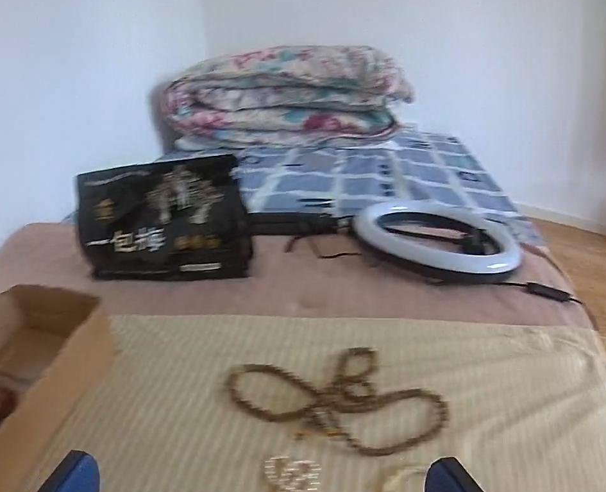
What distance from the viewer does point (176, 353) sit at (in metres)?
0.36

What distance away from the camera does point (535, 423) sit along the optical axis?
27.4 centimetres

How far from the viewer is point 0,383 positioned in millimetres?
304

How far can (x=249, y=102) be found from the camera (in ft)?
3.77

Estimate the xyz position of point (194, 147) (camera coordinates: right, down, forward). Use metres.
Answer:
(-0.335, -0.329, 1.218)

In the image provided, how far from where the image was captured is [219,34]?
1.49 meters

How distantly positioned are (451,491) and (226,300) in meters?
0.39

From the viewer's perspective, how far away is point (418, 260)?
1.531ft

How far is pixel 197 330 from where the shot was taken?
390mm

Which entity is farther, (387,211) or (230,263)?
(387,211)

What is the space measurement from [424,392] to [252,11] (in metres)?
1.60

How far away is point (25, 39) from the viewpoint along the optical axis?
2.003 feet

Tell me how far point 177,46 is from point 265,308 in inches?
49.13

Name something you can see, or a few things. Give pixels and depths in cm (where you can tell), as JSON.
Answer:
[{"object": "white ring light", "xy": [437, 244]}, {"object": "folded floral quilt", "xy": [288, 89], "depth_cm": 112.0}, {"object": "brown bead necklace", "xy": [338, 400]}, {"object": "cream bracelet", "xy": [403, 487]}, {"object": "black printed bag", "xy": [163, 218], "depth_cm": 47.7}]

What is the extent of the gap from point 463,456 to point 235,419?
7.28 inches

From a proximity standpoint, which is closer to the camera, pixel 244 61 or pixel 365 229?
pixel 365 229

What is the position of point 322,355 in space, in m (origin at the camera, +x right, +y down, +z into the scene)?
(0.019, 0.100, 0.356)

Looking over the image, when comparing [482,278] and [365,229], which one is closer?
[482,278]
